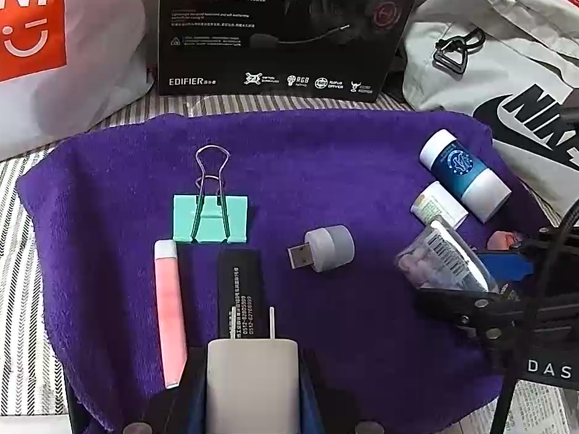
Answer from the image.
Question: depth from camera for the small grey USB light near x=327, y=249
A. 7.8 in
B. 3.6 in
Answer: A

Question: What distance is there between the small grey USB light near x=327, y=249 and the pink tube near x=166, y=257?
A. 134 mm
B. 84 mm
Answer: B

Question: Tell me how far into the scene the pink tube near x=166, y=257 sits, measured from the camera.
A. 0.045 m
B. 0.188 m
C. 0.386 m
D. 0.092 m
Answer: B

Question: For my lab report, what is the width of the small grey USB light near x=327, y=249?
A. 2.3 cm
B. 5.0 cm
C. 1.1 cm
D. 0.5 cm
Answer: A

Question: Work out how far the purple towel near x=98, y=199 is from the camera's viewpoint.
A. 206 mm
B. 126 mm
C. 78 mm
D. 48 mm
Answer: A

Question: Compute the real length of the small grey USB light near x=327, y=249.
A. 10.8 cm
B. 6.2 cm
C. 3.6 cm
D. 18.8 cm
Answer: C

